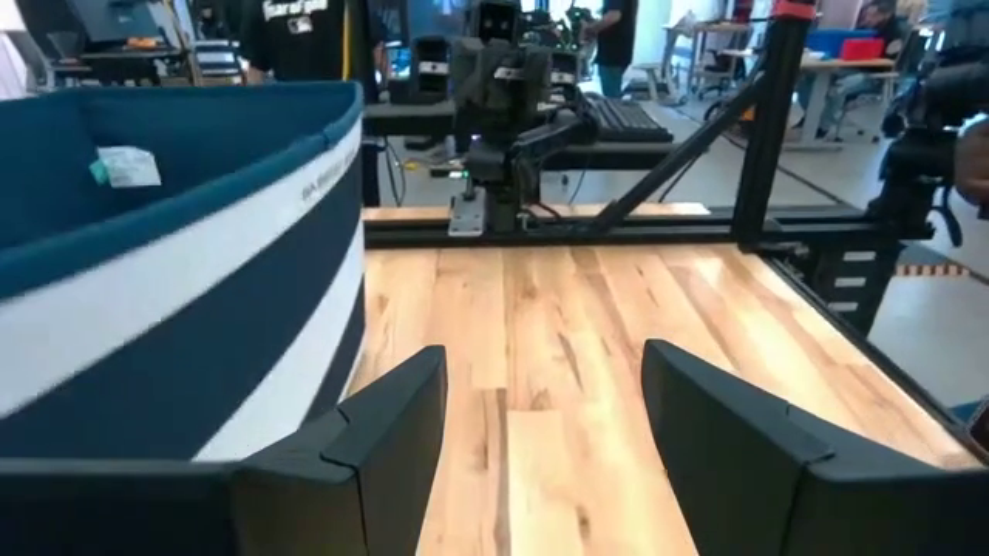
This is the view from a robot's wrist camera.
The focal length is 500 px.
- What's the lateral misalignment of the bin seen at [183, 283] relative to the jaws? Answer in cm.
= left 11.8
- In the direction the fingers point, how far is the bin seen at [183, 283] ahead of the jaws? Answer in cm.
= 6.2
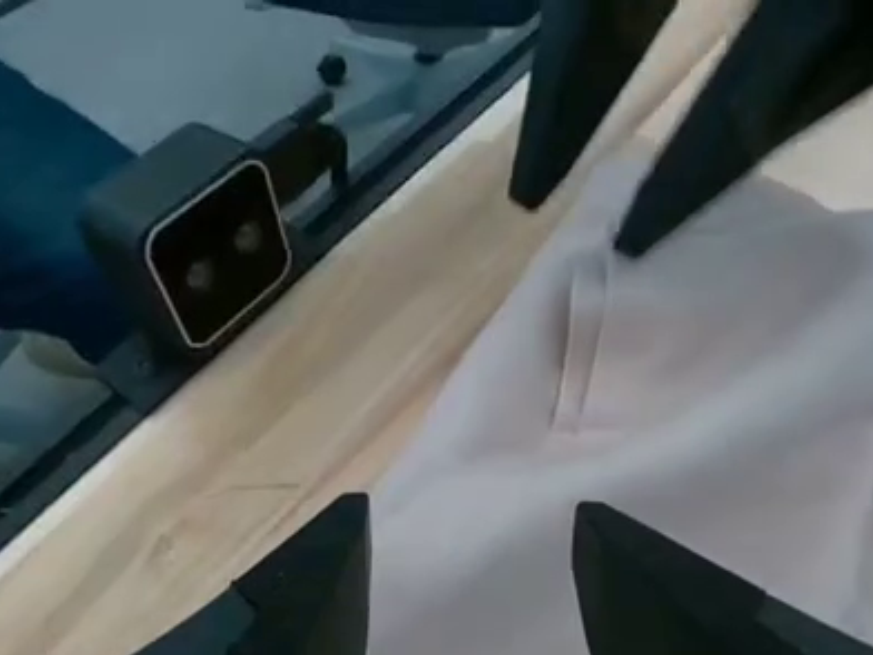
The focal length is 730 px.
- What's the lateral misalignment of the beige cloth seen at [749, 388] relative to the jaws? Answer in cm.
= right 8.5
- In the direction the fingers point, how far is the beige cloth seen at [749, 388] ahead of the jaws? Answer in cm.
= 9.6
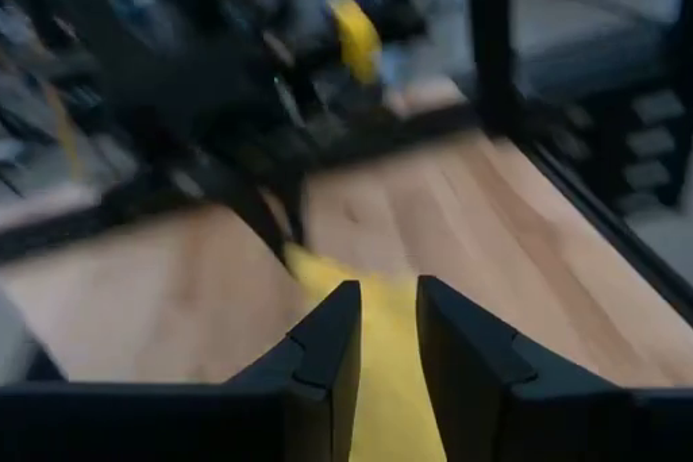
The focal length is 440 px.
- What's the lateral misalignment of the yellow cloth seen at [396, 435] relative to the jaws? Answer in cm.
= right 1.3
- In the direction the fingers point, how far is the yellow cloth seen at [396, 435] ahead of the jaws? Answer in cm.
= 8.8
